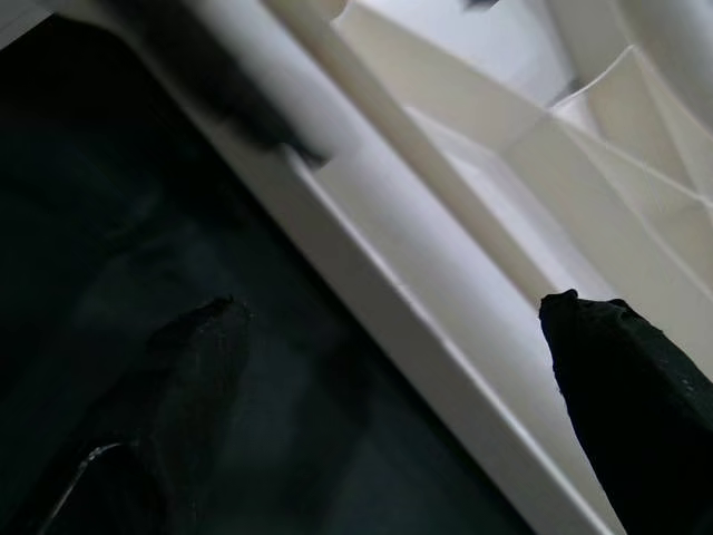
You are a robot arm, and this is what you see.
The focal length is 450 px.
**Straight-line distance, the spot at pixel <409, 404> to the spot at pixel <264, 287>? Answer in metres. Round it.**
0.07m

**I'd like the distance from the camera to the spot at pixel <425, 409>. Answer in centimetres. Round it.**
16cm

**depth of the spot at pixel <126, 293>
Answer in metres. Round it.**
0.14m

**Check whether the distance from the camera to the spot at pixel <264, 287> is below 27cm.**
Yes

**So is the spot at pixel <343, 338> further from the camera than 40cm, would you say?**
No

